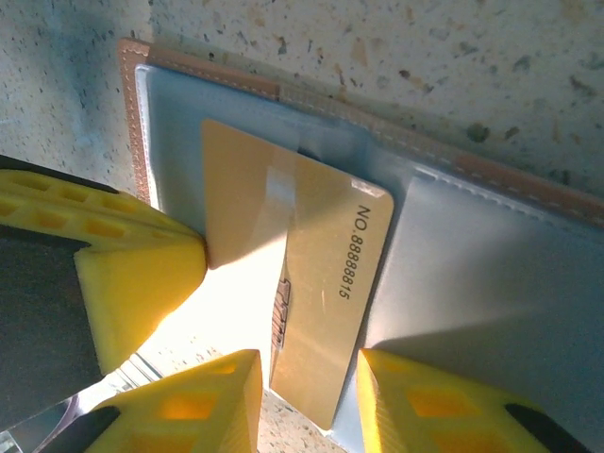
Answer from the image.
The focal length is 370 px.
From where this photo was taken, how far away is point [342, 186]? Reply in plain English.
Relative to the camera, point [342, 186] sits at a depth of 8.2 cm.
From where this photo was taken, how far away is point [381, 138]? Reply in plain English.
Relative to the camera, point [381, 138] sits at a depth of 7.4 cm.
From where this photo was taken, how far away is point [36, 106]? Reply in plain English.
Relative to the camera, point [36, 106] sits at a depth of 17.7 cm.
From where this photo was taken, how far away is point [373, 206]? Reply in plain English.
Relative to the camera, point [373, 206] sits at a depth of 7.9 cm.
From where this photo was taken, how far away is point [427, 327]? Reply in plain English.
Relative to the camera, point [427, 327] sits at a depth of 8.3 cm.
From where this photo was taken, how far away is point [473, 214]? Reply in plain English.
Relative to the camera, point [473, 214] sits at a depth of 6.7 cm.
